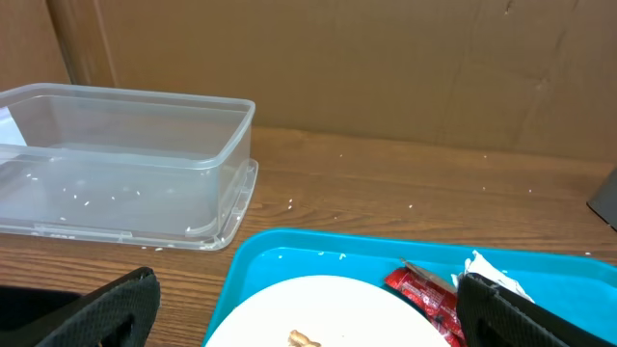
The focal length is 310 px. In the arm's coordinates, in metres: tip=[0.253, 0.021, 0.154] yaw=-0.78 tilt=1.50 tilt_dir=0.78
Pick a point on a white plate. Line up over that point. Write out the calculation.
White plate: at (337, 308)
Spot straight below the gripper: below the image
Offset right in the image ≈ 0.037 m
Offset up in the image ≈ 0.104 m
Image right, in the arm's axes = (cos(yaw), sin(yaw)) = (cos(-0.78), sin(-0.78)) = (0.711, -0.703)
Image up, in the arm's axes = (-sin(yaw), cos(yaw)) = (0.703, 0.711)
Move = offset right × image right + offset up × image up = 0.037 × (0.711, -0.703) + 0.104 × (0.703, 0.711) = (0.099, 0.048) m
Target = tip + move = (0.253, 0.021) + (0.099, 0.048) = (0.352, 0.069) m
Length of the move = √(0.099² + 0.048²) = 0.110 m
Lined up to begin with (within 0.02 m)? 0.110 ≥ 0.02, so no
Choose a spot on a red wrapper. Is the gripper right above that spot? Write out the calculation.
Red wrapper: at (429, 295)
Spot straight below the gripper: below the image
Offset right in the image ≈ 0.119 m
Offset up in the image ≈ 0.120 m
Image right, in the arm's axes = (cos(yaw), sin(yaw)) = (cos(-0.78), sin(-0.78)) = (0.711, -0.703)
Image up, in the arm's axes = (-sin(yaw), cos(yaw)) = (0.703, 0.711)
Move = offset right × image right + offset up × image up = 0.119 × (0.711, -0.703) + 0.120 × (0.703, 0.711) = (0.169, 0.002) m
Target = tip + move = (0.253, 0.021) + (0.169, 0.002) = (0.422, 0.023) m
Length of the move = √(0.169² + 0.002²) = 0.169 m
Lined up (within 0.02 m)? 0.169 ≥ 0.02, so no
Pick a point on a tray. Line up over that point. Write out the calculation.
Tray: at (569, 282)
Spot straight below the gripper: below the image
Offset right in the image ≈ 0.284 m
Offset up in the image ≈ 0.156 m
Image right, in the arm's axes = (cos(yaw), sin(yaw)) = (cos(-0.78), sin(-0.78)) = (0.711, -0.703)
Image up, in the arm's axes = (-sin(yaw), cos(yaw)) = (0.703, 0.711)
Move = offset right × image right + offset up × image up = 0.284 × (0.711, -0.703) + 0.156 × (0.703, 0.711) = (0.312, -0.089) m
Target = tip + move = (0.253, 0.021) + (0.312, -0.089) = (0.565, -0.068) m
Length of the move = √(0.312² + (-0.089)²) = 0.324 m
Lined up to begin with (within 0.02 m)? 0.324 ≥ 0.02, so no
